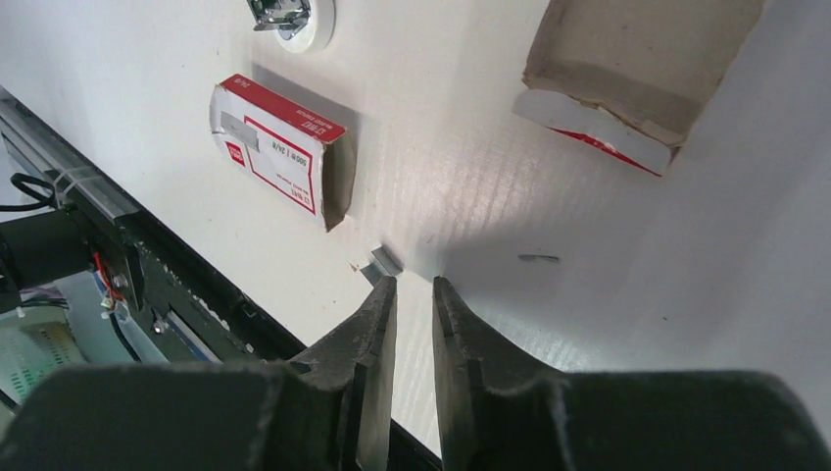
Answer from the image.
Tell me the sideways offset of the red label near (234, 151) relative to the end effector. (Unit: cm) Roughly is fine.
Left 8 cm.
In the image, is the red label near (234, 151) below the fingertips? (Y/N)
N.
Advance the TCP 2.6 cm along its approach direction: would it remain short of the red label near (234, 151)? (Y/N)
Y.
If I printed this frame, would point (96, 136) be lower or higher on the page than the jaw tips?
Higher.
